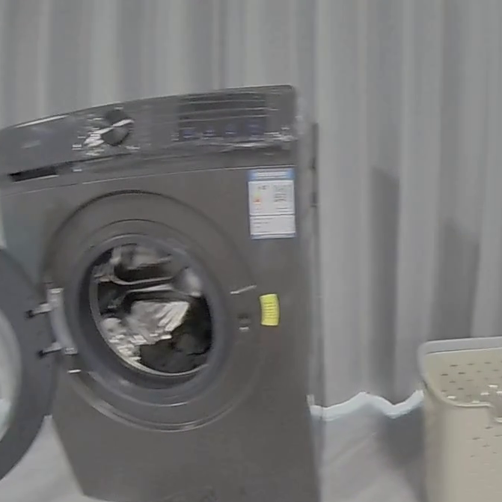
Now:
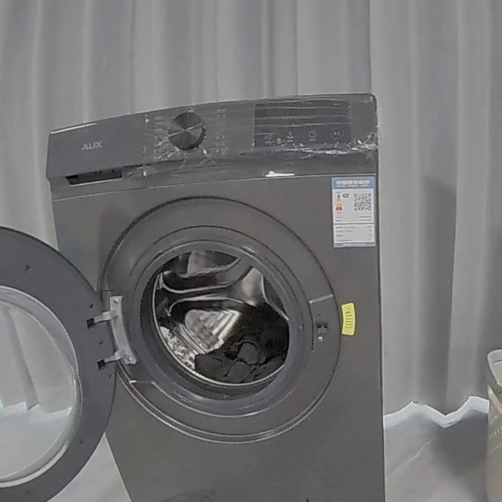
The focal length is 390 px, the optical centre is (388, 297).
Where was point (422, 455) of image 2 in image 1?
[366, 445]
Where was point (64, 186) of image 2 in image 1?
[9, 183]
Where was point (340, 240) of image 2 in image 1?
[257, 232]
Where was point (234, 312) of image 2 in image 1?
[183, 303]
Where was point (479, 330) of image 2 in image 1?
[428, 321]
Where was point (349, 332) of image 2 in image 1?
[270, 323]
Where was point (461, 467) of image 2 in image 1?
[403, 458]
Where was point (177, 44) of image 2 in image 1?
[129, 39]
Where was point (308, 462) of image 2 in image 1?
[241, 451]
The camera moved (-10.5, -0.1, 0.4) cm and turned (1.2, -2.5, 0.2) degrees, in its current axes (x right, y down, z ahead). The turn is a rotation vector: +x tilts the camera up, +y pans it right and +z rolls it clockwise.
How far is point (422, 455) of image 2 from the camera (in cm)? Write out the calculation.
In image 1: (366, 445)
Lens distortion: too large to triangulate
Estimated depth ≈ 101.1 cm
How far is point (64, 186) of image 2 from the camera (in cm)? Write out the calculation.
In image 1: (9, 183)
Lens distortion: too large to triangulate
Estimated depth ≈ 54.5 cm
